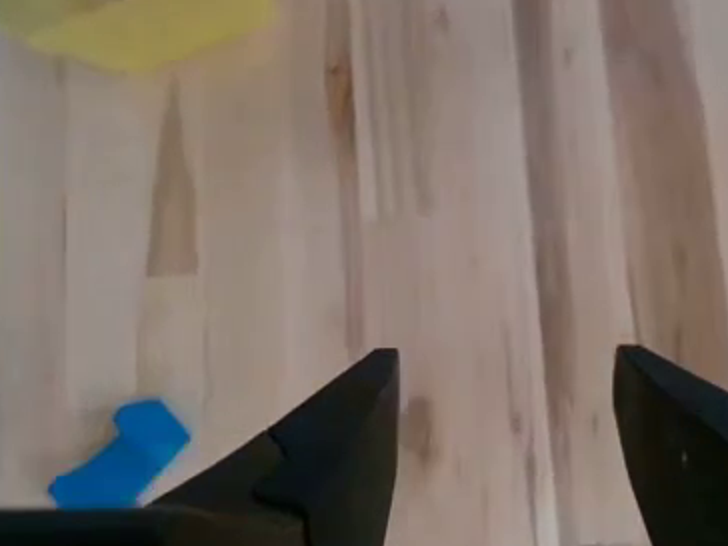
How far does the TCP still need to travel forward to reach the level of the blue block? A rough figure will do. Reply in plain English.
Close to 171 mm.
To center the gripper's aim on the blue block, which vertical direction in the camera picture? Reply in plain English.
Shift down, then it points at the blue block.
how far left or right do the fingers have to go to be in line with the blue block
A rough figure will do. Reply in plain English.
I'd say 185 mm to the left.
